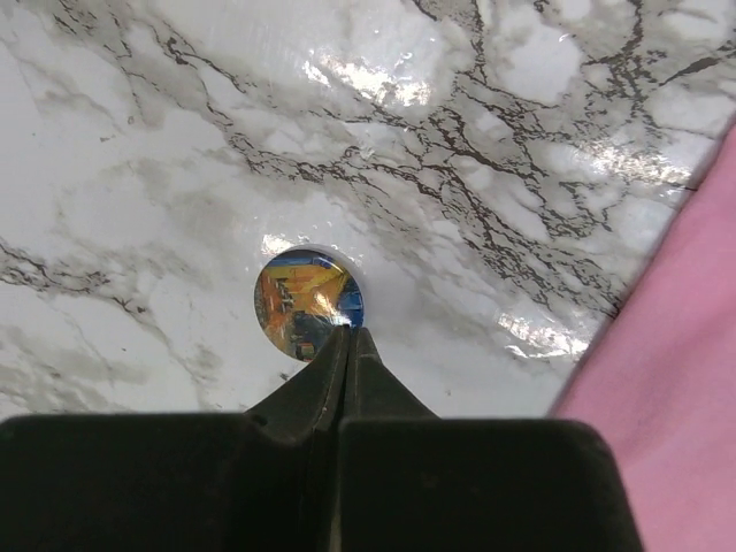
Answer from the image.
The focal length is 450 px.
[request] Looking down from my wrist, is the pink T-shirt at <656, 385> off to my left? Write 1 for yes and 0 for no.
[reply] 0
